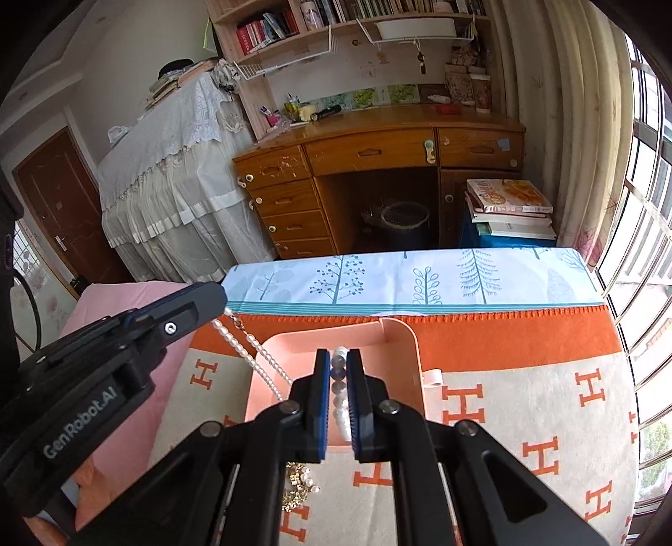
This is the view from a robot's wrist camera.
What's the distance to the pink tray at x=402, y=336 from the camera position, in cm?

26.0 centimetres

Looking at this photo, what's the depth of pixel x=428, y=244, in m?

1.177 metres

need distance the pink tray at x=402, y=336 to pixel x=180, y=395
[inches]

12.9 inches

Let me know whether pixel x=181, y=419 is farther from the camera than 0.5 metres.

no

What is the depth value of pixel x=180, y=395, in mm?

310 millimetres

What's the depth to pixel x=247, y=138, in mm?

1101 millimetres

